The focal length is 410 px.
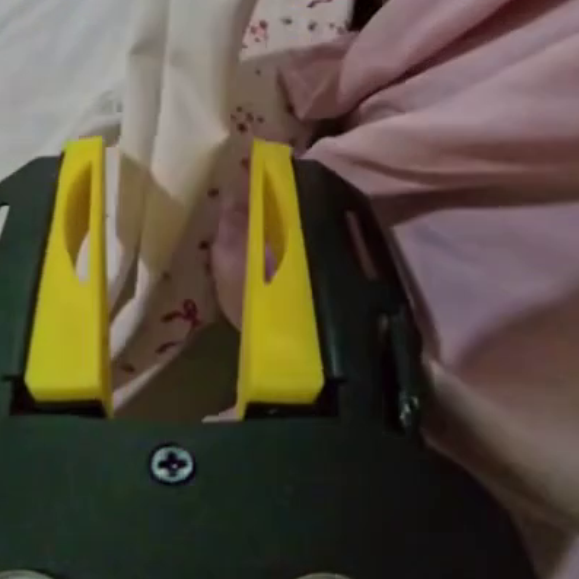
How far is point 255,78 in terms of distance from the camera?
0.755 ft

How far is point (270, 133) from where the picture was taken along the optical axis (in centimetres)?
23.3

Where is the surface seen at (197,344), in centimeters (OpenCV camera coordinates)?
(-5.1, 3.3, 23.7)

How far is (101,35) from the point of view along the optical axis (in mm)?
206

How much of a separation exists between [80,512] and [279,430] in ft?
0.095

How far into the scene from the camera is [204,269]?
0.762 ft

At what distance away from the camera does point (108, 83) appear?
21.0 centimetres

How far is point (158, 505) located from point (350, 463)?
1.06 inches

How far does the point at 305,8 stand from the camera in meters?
0.233

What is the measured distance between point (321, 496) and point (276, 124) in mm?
217

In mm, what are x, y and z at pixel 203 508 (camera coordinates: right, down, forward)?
(-9, 30, 53)

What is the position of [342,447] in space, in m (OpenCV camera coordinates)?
(0.008, 0.023, 0.062)

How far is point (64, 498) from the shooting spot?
4.8 cm

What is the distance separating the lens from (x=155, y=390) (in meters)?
0.235

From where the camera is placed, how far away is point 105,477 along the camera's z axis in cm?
5.1
